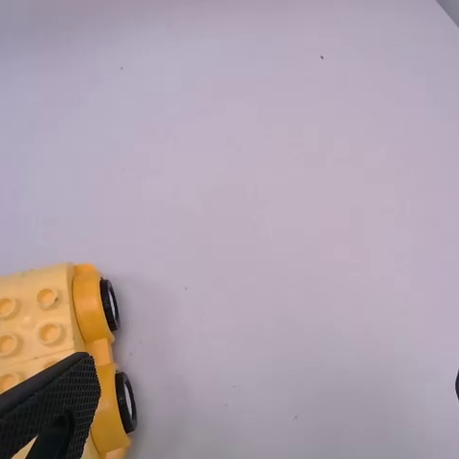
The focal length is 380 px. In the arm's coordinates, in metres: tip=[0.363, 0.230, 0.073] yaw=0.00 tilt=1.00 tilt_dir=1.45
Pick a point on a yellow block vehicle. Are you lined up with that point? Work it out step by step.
Yellow block vehicle: pixel (37, 316)
Spot straight below the gripper: (238, 413)
Offset right in the picture ≈ -0.091 m
Offset up in the picture ≈ 0.034 m
Picture right, in the arm's axes = (cos(yaw), sin(yaw)) = (cos(0.00), sin(0.00)) = (1.000, 0.000)
Picture up, in the arm's axes = (-sin(yaw), cos(yaw)) = (0.000, 1.000)
Move = offset right × picture right + offset up × picture up = -0.091 × (1.000, 0.000) + 0.034 × (0.000, 1.000) = (-0.091, 0.034) m
Target = tip + move = (0.363, 0.230) + (-0.091, 0.034) = (0.272, 0.264) m
Distance to move = √((-0.091)² + 0.034²) = 0.097 m
Lined up (within 0.02 m)? 0.097 ≥ 0.02, so no
